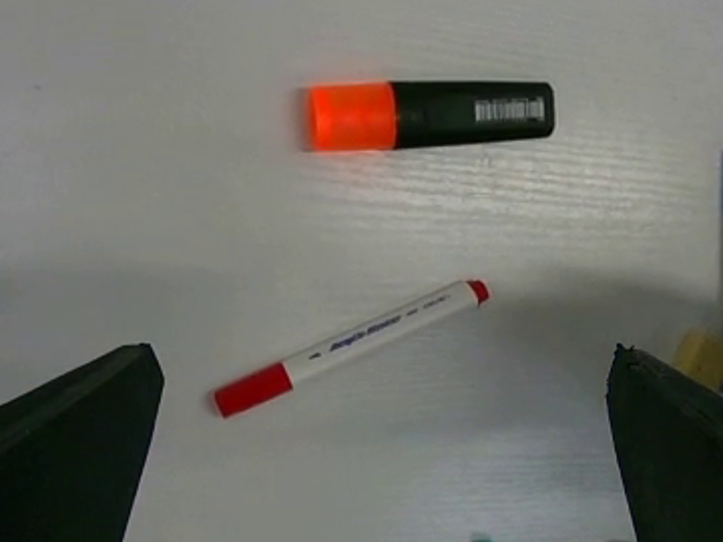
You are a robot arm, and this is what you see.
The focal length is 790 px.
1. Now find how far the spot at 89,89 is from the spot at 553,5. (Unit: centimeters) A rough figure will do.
20
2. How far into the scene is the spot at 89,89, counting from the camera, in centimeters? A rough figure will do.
30
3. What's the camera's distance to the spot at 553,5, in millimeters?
338
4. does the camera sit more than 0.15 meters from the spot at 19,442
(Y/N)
N
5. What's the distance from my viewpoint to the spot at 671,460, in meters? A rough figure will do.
0.11
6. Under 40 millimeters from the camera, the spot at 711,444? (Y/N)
N
